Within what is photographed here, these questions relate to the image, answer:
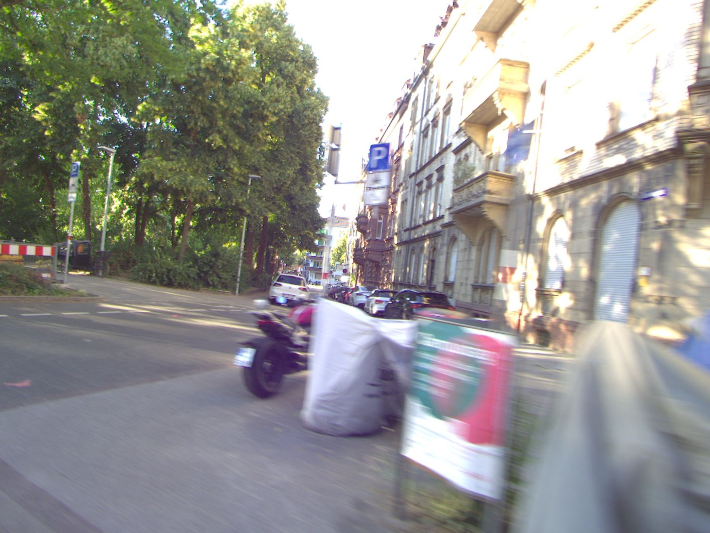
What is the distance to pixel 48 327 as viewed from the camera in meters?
7.00

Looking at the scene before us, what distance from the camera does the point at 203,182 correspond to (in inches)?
622

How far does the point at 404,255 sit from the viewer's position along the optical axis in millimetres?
30849

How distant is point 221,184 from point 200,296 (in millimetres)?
6753

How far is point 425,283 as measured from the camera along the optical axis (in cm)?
2530

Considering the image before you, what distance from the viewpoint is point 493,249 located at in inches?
675

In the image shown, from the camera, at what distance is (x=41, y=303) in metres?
8.86

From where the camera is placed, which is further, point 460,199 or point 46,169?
point 46,169

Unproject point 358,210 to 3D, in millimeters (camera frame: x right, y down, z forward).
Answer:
(412, -7444, 61189)

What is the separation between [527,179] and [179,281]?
16043mm

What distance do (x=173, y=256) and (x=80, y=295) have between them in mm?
8448

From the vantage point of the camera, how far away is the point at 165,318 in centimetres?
927

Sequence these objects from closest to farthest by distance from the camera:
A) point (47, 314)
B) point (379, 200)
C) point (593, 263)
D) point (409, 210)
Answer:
point (379, 200) < point (47, 314) < point (593, 263) < point (409, 210)

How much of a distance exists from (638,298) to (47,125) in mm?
20225

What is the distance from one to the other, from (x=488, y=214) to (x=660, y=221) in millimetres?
6216

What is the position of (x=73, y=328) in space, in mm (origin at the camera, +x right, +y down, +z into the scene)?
(-4762, 1003, 7140)

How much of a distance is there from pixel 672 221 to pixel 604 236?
209 cm

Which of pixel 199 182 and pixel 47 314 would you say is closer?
pixel 47 314

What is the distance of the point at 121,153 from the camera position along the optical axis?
18.8 m

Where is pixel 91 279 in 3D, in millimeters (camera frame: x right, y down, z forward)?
(-9186, 430, 14781)

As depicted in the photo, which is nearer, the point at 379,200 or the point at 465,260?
the point at 379,200

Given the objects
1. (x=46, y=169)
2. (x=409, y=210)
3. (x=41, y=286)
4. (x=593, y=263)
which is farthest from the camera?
(x=409, y=210)

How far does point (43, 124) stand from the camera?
16.6m
